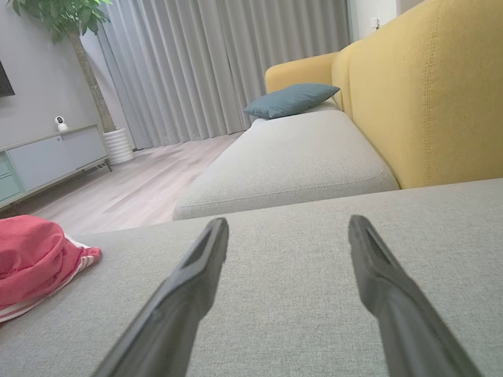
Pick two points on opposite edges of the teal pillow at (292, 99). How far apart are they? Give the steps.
True size: about 51.6 cm
Opposite edges: (252, 114), (333, 86)
Size in pixels = sqrt((333 - 252)^2 + (114 - 86)^2) = 86 px
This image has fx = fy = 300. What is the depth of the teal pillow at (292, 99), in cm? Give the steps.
Depth = focal length * true size / size in pixels = 300 * 51.6 / 86 = 180.0 cm
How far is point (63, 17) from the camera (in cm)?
281.2
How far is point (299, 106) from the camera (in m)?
1.713
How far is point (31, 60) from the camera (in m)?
2.650
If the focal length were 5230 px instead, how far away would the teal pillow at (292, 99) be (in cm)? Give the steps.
Depth = focal length * true size / size in pixels = 5230 * 51.6 / 86 = 3138.0 cm
